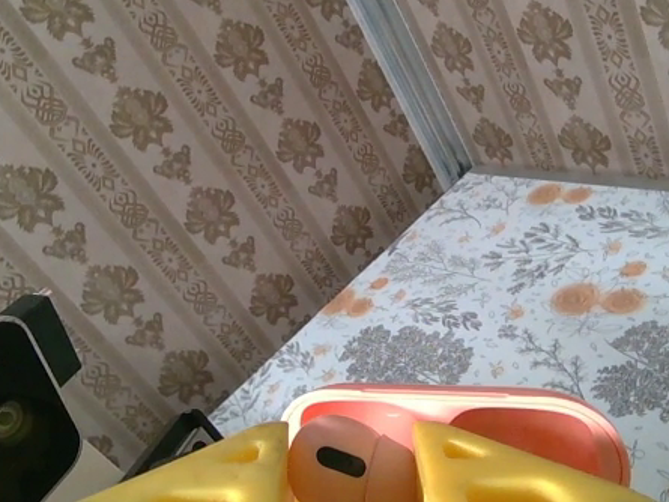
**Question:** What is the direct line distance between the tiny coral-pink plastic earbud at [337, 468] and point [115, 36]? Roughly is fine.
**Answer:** It comes to 625 mm.

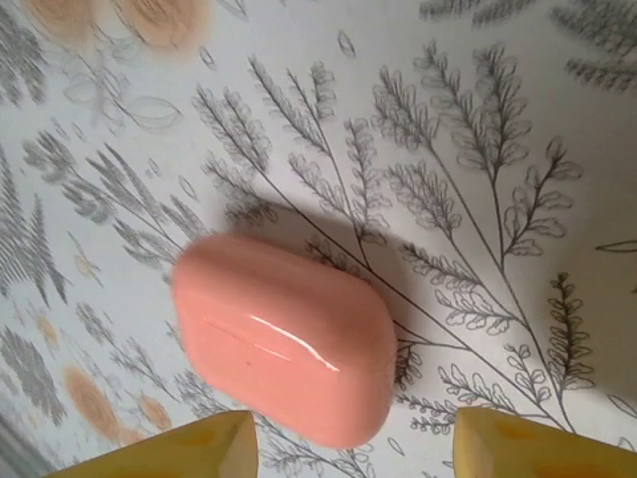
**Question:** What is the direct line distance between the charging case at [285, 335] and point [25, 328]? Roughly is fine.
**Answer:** It comes to 211 mm.

